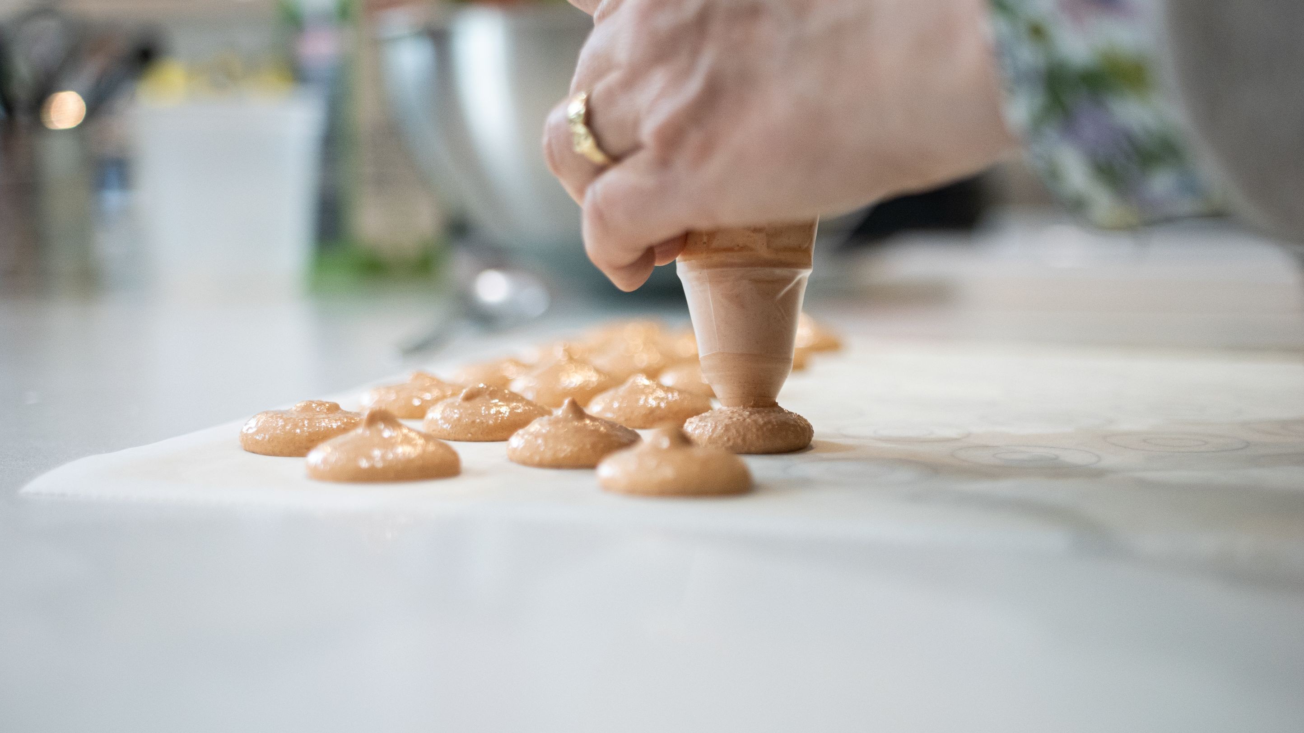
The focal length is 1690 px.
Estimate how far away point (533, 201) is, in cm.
103.0
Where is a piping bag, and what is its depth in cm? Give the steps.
Location: (746, 305)
Edges: (738, 406), (752, 227)
Size in the image = √((752 − 738)² + (406 − 227)²) = 180 px
Actual size ≈ 5.0 cm
Distance = focal length × actual size ÷ size in the image = 1690 × 5.0 ÷ 180 = 46.9 cm
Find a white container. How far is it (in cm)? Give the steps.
Location: (228, 193)
Edges: (218, 298), (239, 99)
Size in the image = √((239 − 218)² + (298 − 99)²) = 200 px
Actual size ≈ 14.5 cm
Distance = focal length × actual size ÷ size in the image = 1690 × 14.5 ÷ 200 = 122.5 cm
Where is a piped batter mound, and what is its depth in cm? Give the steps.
Location: (382, 454)
Edges: (308, 454), (457, 453)
Size in the image = √((457 − 308)² + (454 − 453)²) = 149 px
Actual size ≈ 3.7 cm
Distance = focal length × actual size ÷ size in the image = 1690 × 3.7 ÷ 149 = 42.0 cm
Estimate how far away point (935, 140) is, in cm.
40.4
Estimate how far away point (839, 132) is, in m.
0.410
